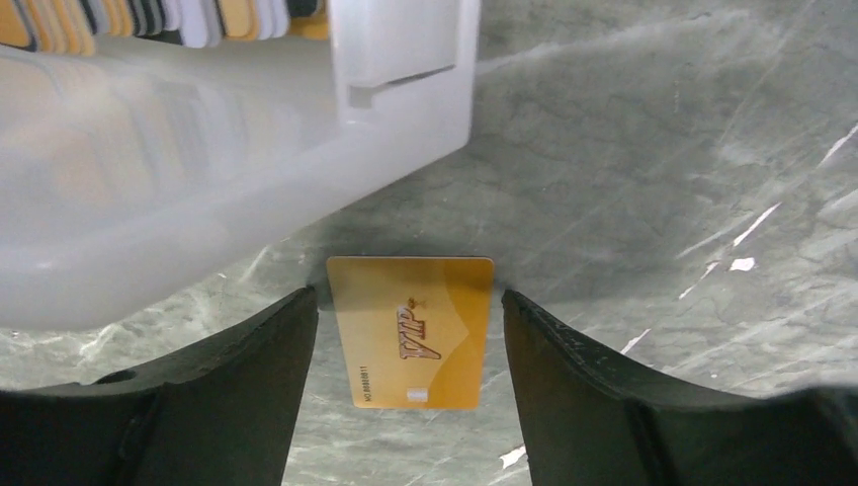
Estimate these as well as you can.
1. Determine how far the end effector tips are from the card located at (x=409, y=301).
0.3 centimetres
